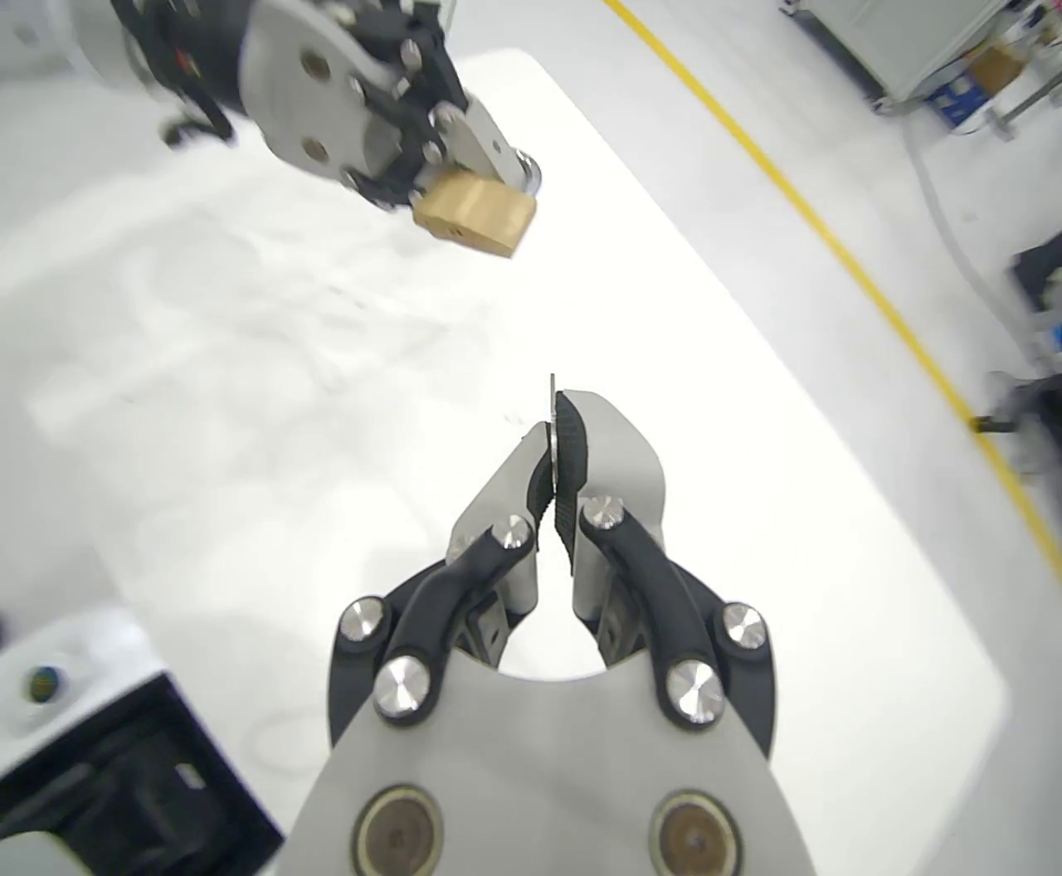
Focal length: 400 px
How much jaw opening does the brass lock require?

1.1 inches

Please report the distance between the lens and the brass lock.

6.2 inches

